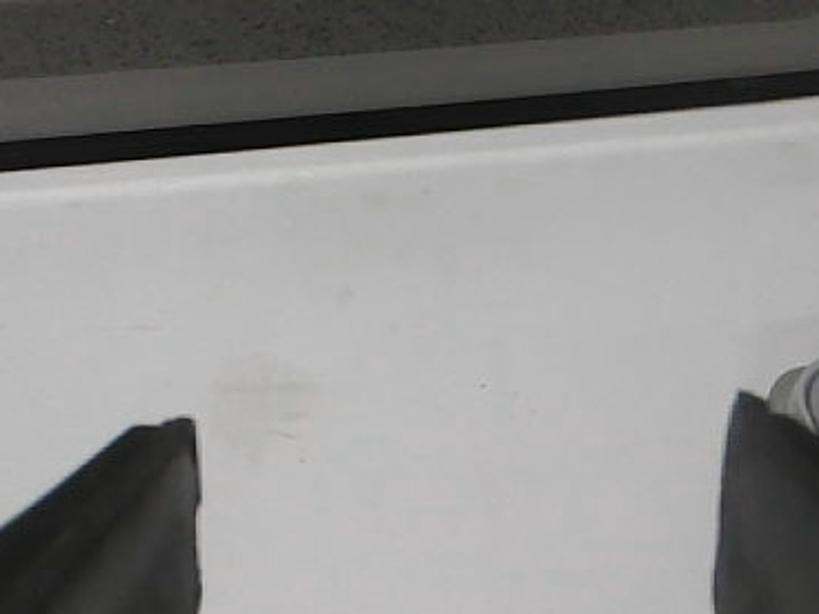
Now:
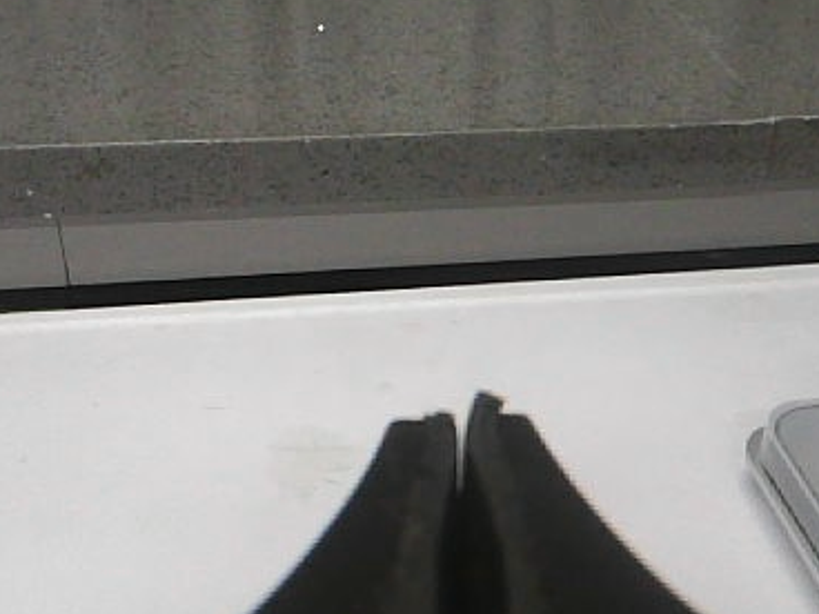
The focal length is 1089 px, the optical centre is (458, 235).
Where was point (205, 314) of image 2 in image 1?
[128, 185]
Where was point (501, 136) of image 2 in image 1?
out of view
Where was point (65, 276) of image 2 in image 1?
out of view
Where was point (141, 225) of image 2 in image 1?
[33, 84]
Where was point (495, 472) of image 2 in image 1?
on the gripper
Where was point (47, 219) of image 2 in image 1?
out of view
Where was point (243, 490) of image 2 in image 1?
hidden
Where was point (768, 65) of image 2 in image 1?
out of view
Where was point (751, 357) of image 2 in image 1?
[777, 240]
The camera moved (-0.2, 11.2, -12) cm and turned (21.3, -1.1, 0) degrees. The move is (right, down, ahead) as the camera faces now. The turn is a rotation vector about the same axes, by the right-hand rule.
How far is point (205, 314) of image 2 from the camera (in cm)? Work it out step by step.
Same point in image 1: (128, 185)
Lens distortion: small
With the camera's turn undone = (128, 185) rotated by (-21.3, 1.1, 0) degrees = (134, 602)
Shift in y = 602 − 314 = 288 px
Pixels from centre = 602 − 235 = 367 px
Depth = (focal length × move down − pixels from centre × move ahead) / shift = (1089 × 11.2 − 367 × (-12)) / 288 = (12196.8 − (-4404)) / 288 = 16600.8 / 288 = 57.6 cm
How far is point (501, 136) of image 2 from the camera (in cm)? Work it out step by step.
Same point in image 1: out of view, so can't triangulate
Estimated depth ≈ 56.0 cm
